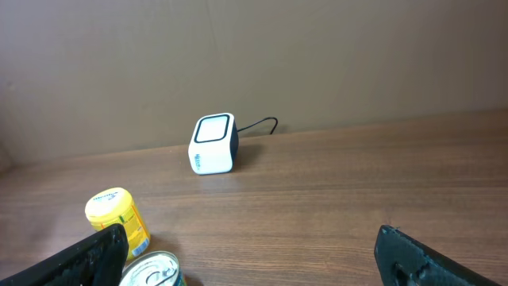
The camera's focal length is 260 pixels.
A curtain drawn sideways across the camera's view hides the white barcode scanner at <214, 141> sooner than the yellow jar at <109, 209>. Was it drawn from the left or right?

Right.

To move the yellow jar at <109, 209> to the centre of the picture, should it be slid right or left?

Right.

If you had to nudge the white barcode scanner at <214, 141> out of the gripper's reach, which direction, right or left, in the camera frame would you nudge it?

Left.

Looking from the bottom of the picture upward, is the tin can at <154, 269> seen earlier than the yellow jar at <109, 209>?

Yes.

